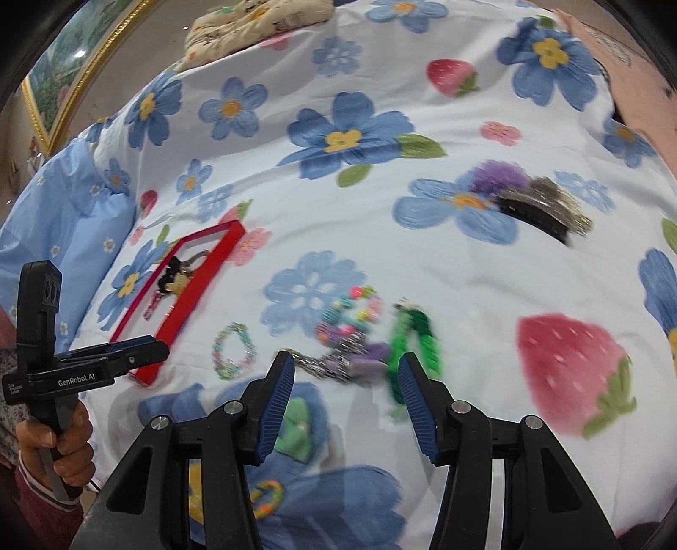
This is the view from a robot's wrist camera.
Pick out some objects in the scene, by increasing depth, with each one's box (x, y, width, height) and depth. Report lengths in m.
1. silver chain: [283, 331, 83, 51], 0.199 m
2. colorful beaded bracelet: [316, 286, 67, 60], 0.222 m
3. colorful beaded bracelet: [212, 323, 44, 57], 0.224 m
4. purple fluffy pompom: [471, 160, 58, 35], 0.254 m
5. red box: [110, 220, 135, 165], 0.378 m

